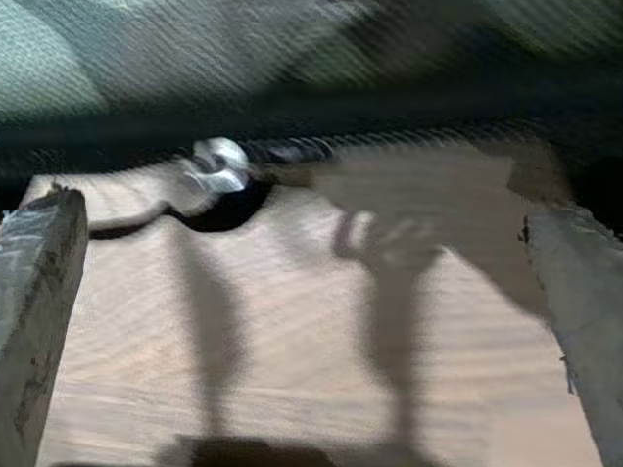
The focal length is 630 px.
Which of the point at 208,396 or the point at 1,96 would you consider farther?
the point at 208,396

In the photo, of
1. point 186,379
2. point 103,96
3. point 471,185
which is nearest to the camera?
point 103,96

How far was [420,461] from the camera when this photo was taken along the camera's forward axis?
34.5 centimetres

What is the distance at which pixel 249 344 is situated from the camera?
0.334m

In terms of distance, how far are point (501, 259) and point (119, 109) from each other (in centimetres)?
22.1

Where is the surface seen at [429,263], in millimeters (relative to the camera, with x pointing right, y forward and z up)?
(54, 300, -14)

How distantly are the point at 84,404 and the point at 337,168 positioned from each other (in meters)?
0.218

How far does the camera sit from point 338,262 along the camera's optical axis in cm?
30.7

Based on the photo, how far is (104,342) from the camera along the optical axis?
0.350 metres

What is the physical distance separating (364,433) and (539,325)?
10.9 centimetres

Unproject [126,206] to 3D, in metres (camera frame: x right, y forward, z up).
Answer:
(-0.095, 0.314, 0.014)

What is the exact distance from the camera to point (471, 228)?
29.0 centimetres

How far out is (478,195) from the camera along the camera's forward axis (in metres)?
0.284

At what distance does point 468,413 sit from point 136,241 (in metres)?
0.193

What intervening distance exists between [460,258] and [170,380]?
0.175 meters

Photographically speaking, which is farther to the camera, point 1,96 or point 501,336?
point 501,336

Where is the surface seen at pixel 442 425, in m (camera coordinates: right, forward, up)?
(0.067, 0.334, -0.101)

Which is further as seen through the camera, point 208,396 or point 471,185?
point 208,396

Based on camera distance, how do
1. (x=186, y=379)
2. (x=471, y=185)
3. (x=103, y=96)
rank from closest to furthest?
(x=103, y=96)
(x=471, y=185)
(x=186, y=379)

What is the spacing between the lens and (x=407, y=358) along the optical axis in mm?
322

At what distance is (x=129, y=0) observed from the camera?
103mm

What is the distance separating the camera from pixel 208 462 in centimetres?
37.2

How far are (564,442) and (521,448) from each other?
2.1cm
